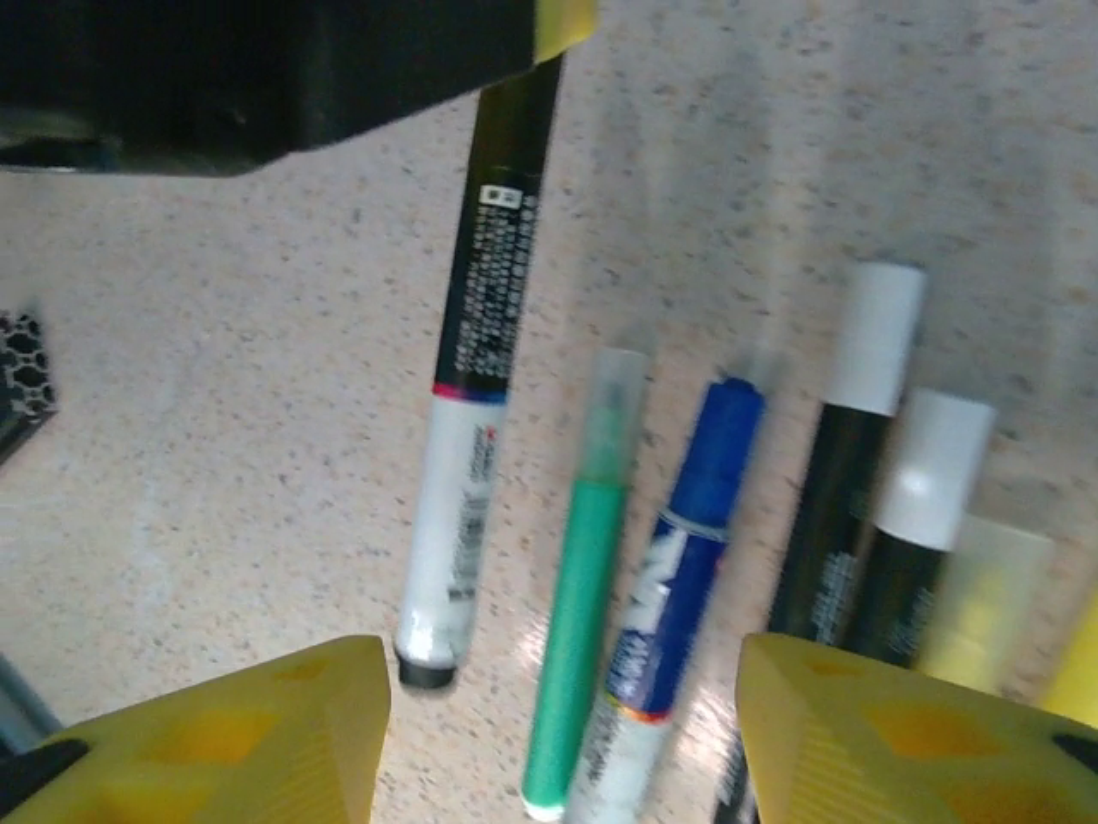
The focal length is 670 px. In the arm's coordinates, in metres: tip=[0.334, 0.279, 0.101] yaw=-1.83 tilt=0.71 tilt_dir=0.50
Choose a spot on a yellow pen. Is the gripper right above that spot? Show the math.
Yellow pen: at (985, 594)
Where the gripper would land: (727, 571)
Offset right in the image ≈ 0.053 m
Offset up in the image ≈ 0.001 m
Image right, in the arm's axes = (cos(yaw), sin(yaw)) = (cos(-1.83), sin(-1.83)) = (-0.256, -0.967)
Image up, in the arm's axes = (-sin(yaw), cos(yaw)) = (0.967, -0.256)
Move = offset right * image right + offset up * image up = 0.053 * (-0.256, -0.967) + 0.001 * (0.967, -0.256) = (-0.013, -0.052) m
Target = tip + move = (0.334, 0.279) + (-0.013, -0.052) = (0.321, 0.227) m
Length of the move = sqrt((-0.013)^2 + (-0.052)^2) = 0.054 m
Lined up (within 0.02 m)? 0.054 >= 0.02, so no
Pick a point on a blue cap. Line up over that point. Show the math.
Blue cap: at (723, 430)
Where the gripper would land: (727, 571)
Offset right in the image ≈ 0.001 m
Offset up in the image ≈ 0.033 m
Image right, in the arm's axes = (cos(yaw), sin(yaw)) = (cos(-1.83), sin(-1.83)) = (-0.256, -0.967)
Image up, in the arm's axes = (-sin(yaw), cos(yaw)) = (0.967, -0.256)
Move = offset right * image right + offset up * image up = 0.001 * (-0.256, -0.967) + 0.033 * (0.967, -0.256) = (0.032, -0.009) m
Target = tip + move = (0.334, 0.279) + (0.032, -0.009) = (0.366, 0.270) m
Length of the move = sqrt(0.032^2 + (-0.009)^2) = 0.033 m
Already lined up (within 0.02 m)? 0.033 >= 0.02, so no
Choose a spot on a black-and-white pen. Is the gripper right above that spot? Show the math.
Black-and-white pen: at (474, 345)
Where the gripper would land: (727, 571)
Offset right in the image ≈ -0.032 m
Offset up in the image ≈ 0.050 m
Image right, in the arm's axes = (cos(yaw), sin(yaw)) = (cos(-1.83), sin(-1.83)) = (-0.256, -0.967)
Image up, in the arm's axes = (-sin(yaw), cos(yaw)) = (0.967, -0.256)
Move = offset right * image right + offset up * image up = -0.032 * (-0.256, -0.967) + 0.050 * (0.967, -0.256) = (0.057, 0.018) m
Target = tip + move = (0.334, 0.279) + (0.057, 0.018) = (0.391, 0.297) m
Length of the move = sqrt(0.057^2 + 0.018^2) = 0.060 m
Lined up (within 0.02 m)? 0.060 >= 0.02, so no
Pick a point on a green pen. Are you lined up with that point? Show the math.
Green pen: at (584, 618)
Where the gripper would land: (727, 571)
Offset right in the image ≈ -0.039 m
Offset up in the image ≈ -0.017 m
Image right, in the arm's axes = (cos(yaw), sin(yaw)) = (cos(-1.83), sin(-1.83)) = (-0.256, -0.967)
Image up, in the arm's axes = (-sin(yaw), cos(yaw)) = (0.967, -0.256)
Move = offset right * image right + offset up * image up = -0.039 * (-0.256, -0.967) + (-0.017) * (0.967, -0.256) = (-0.006, 0.042) m
Target = tip + move = (0.334, 0.279) + (-0.006, 0.042) = (0.328, 0.321) m
Length of the move = sqrt((-0.006)^2 + 0.042^2) = 0.042 m
Lined up (within 0.02 m)? 0.042 >= 0.02, so no
